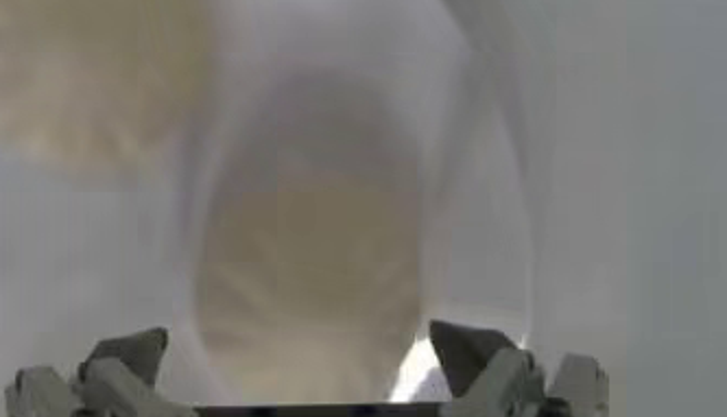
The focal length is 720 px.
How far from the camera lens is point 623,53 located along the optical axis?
0.296m

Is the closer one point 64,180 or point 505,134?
point 64,180

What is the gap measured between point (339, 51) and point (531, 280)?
0.109 metres

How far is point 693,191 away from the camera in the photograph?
31.4 centimetres

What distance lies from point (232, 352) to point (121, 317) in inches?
1.64

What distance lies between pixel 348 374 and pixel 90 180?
11.6 cm

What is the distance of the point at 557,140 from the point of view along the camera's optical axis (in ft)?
0.958

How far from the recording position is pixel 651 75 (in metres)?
0.301

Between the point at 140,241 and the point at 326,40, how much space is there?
0.094 metres

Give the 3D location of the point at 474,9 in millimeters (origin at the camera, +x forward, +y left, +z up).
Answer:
(275, -41, 75)

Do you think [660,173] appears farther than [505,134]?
Yes

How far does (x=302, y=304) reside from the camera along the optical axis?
10.31 inches

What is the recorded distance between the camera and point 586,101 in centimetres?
29.4

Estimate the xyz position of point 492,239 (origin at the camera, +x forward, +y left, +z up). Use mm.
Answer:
(270, -46, -11)

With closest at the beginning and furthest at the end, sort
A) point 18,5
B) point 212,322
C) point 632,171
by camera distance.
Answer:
point 18,5
point 212,322
point 632,171

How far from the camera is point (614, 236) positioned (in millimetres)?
305

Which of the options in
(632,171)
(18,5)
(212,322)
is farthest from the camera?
(632,171)

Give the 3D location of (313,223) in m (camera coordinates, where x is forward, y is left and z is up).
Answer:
(0.259, 0.019, -0.005)

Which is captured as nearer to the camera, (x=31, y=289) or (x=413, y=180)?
(x=31, y=289)

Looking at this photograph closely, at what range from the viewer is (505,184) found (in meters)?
0.265

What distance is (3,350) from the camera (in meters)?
0.234

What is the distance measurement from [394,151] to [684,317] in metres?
0.152

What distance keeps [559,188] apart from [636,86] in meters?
0.052
